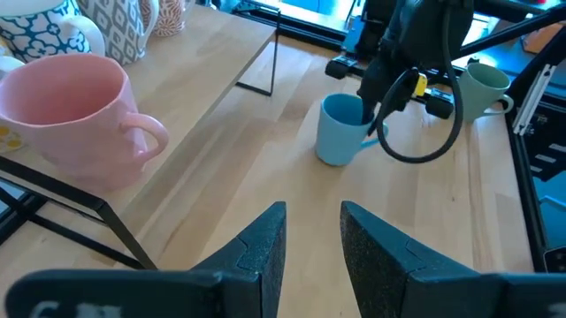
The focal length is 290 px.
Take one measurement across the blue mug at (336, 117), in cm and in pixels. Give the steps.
Physical size ≈ 11.7 cm
Edges: (328, 95), (351, 159)
Size in the image = √((351 − 328)² + (159 − 95)²) = 68 px
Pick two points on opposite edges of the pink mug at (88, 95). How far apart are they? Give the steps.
Physical size ≈ 8.9 cm
Edges: (38, 151), (117, 64)
Size in the image = √((117 − 38)² + (151 − 64)²) = 118 px
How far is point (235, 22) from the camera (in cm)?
49.5
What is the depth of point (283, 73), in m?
0.670
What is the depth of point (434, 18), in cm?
28.5
